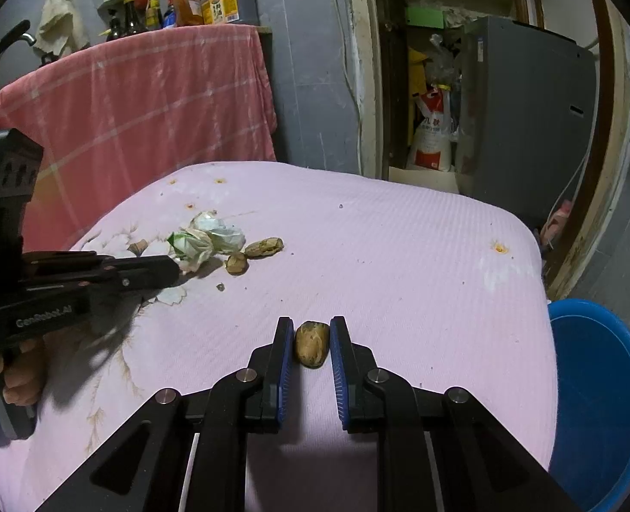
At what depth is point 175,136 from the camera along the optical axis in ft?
1.20

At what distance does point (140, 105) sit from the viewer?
11.10 inches

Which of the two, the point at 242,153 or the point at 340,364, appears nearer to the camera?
the point at 340,364

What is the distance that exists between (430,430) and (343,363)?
1.56 inches

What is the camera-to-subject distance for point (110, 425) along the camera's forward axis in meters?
0.08

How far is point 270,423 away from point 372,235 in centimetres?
14.1

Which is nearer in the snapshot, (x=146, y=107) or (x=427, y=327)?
(x=427, y=327)

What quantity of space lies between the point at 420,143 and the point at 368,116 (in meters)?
0.94

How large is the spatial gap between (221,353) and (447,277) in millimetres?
130

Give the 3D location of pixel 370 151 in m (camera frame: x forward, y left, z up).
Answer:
(0.632, -0.144, 0.269)

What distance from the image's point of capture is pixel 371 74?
50.0 cm

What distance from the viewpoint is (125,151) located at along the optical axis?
290 millimetres

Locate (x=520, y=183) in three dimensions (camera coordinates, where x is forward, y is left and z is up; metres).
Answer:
(0.768, -0.800, 0.281)

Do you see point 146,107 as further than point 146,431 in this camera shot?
Yes

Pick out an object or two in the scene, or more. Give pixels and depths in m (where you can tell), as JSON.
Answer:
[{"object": "grey appliance", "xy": [525, 116]}, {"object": "wad", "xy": [211, 241], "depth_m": 0.166}, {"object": "blue bucket", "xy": [598, 400]}, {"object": "pink towel", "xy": [138, 112], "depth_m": 0.284}, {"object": "brown peanut shell", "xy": [311, 343], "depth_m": 0.111}]

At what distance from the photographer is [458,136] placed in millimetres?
1157

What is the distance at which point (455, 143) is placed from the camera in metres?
1.26

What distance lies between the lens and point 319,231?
0.19m
